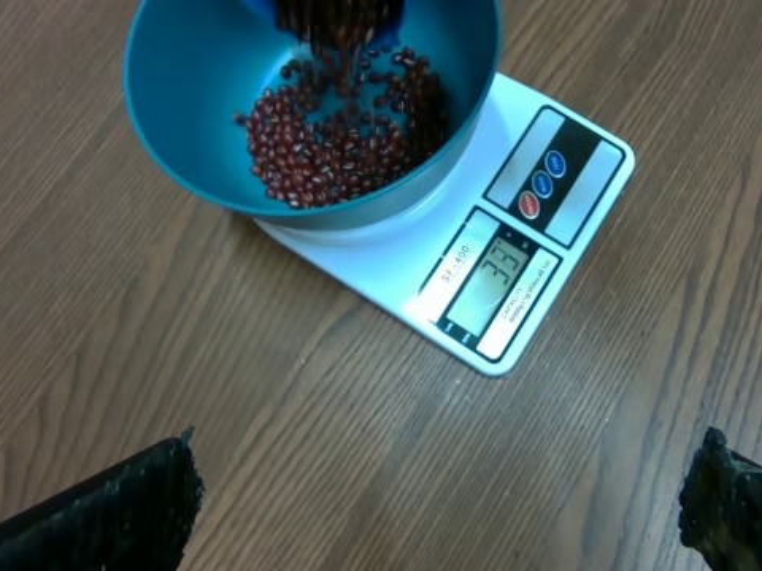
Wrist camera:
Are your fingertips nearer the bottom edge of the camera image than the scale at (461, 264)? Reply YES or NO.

YES.

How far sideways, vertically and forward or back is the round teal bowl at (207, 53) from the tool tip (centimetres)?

12.7 centimeters to the left, 6.4 centimeters up, 22.1 centimeters forward.

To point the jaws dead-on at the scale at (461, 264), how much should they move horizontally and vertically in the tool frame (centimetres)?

0.6 centimeters to the right, 3.9 centimeters down.

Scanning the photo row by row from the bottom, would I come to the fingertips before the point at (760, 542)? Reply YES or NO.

NO.

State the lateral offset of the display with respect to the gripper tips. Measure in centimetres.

2.9 centimeters to the right.

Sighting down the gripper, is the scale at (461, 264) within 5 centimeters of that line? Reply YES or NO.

YES.

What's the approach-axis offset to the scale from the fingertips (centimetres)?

18.3 centimeters.

